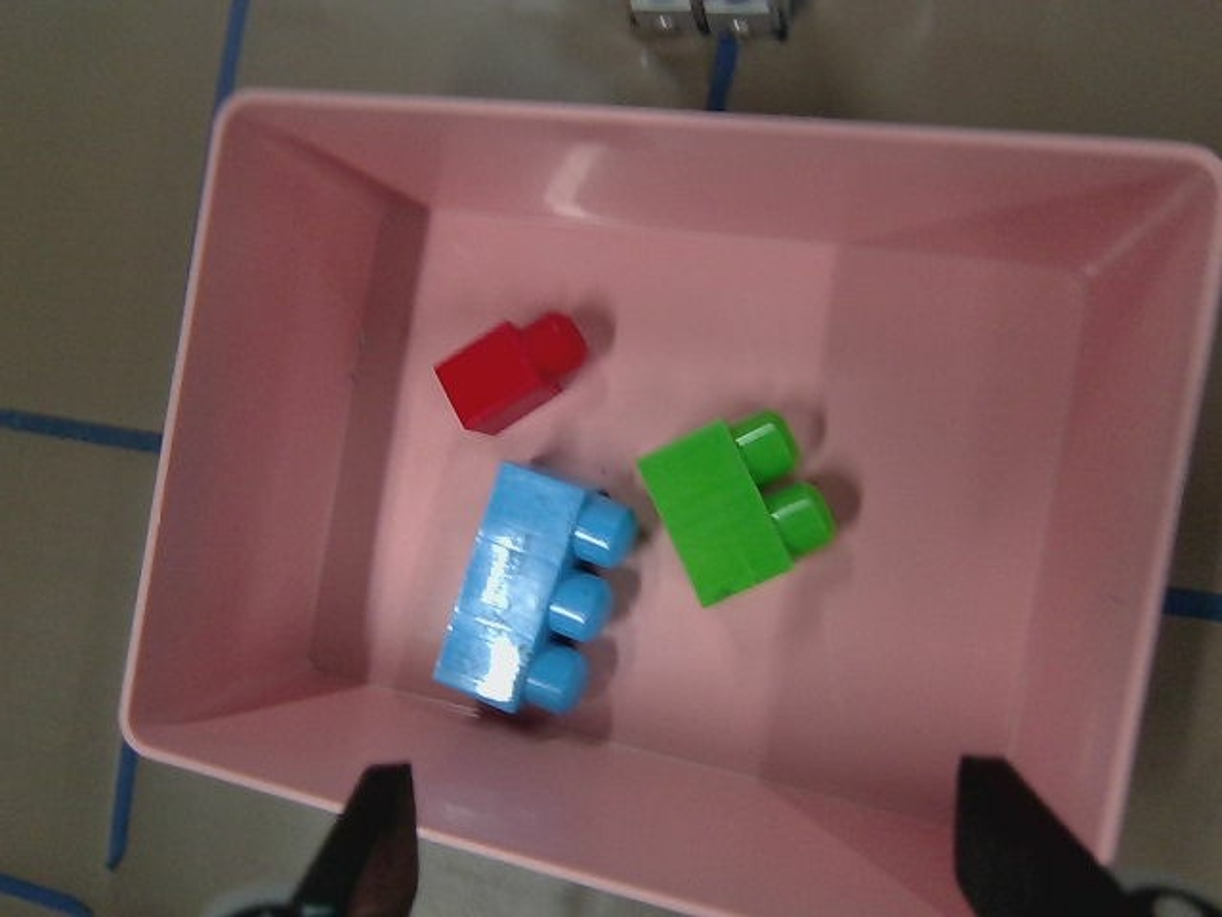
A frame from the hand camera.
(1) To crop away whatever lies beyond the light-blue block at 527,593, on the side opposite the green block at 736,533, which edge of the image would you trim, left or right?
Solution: left
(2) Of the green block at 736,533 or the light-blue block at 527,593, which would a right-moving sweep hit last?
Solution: the green block
